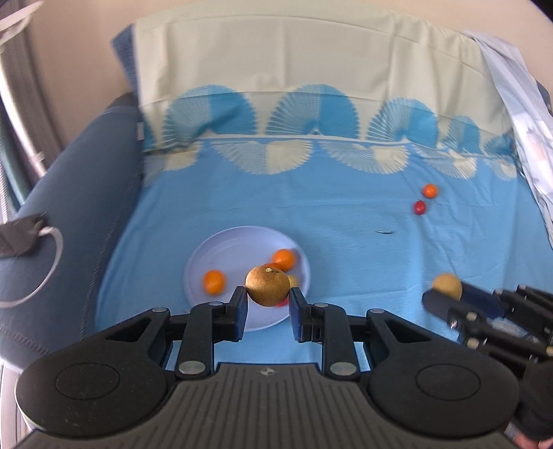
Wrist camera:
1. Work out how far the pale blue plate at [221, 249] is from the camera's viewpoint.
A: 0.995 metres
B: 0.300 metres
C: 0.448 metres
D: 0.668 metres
C
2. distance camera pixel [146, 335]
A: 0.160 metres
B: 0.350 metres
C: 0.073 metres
C
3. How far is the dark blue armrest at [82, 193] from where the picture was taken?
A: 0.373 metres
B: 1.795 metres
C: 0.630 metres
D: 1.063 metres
A
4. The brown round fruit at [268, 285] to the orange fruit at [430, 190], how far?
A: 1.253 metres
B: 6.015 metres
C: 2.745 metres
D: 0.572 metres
D
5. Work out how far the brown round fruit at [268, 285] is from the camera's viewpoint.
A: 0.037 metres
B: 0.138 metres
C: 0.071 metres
B
